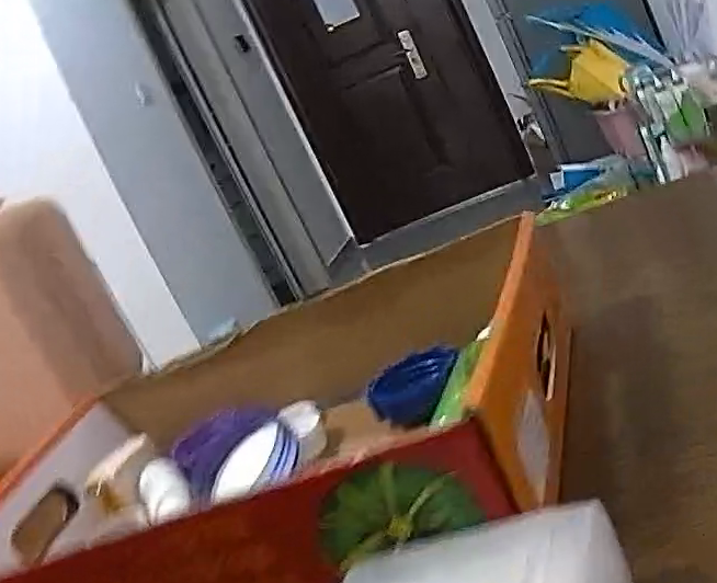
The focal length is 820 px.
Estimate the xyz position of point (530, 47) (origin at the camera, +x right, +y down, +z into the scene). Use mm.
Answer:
(604, -932, 2928)

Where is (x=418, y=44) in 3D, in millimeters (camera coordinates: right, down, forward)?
(310, -1488, 4729)

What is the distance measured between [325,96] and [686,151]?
3.213m

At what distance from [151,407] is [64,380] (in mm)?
183

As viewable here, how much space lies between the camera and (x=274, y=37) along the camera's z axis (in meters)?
4.867

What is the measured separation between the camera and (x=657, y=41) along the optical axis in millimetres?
2741

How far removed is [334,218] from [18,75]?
2.556 metres

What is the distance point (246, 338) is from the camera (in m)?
0.509

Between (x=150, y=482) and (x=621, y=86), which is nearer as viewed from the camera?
(x=150, y=482)

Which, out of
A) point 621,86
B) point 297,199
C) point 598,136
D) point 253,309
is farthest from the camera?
point 297,199

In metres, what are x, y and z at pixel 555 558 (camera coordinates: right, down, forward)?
(0.050, 0.068, 0.197)

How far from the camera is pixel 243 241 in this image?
384.4cm

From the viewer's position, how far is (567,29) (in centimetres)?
251.9

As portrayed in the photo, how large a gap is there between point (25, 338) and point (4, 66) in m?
2.592

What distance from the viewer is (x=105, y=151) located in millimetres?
2959

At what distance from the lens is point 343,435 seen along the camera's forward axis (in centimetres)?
45.5

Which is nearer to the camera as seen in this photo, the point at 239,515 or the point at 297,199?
the point at 239,515

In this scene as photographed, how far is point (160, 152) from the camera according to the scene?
3398 millimetres

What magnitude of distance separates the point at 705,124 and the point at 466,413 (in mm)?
1881

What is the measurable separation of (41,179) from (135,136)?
444mm

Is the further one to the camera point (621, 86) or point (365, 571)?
point (621, 86)

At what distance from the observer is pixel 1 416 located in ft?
2.294

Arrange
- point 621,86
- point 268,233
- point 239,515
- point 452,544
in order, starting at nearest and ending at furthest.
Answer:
1. point 452,544
2. point 239,515
3. point 621,86
4. point 268,233
